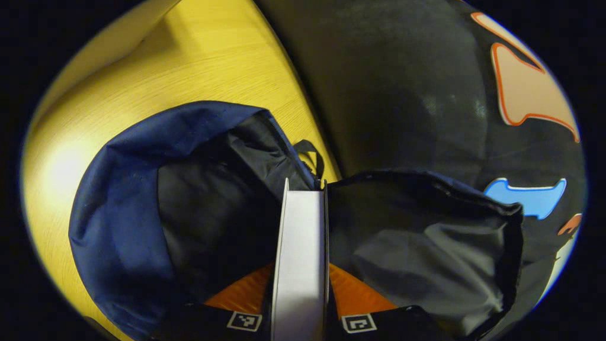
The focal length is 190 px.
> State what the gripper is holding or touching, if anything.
The gripper is holding a white, book-like object between its fingers.
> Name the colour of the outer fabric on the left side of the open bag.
The outer fabric is navy blue.
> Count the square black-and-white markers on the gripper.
Two markers
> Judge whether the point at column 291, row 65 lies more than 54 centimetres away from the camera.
No
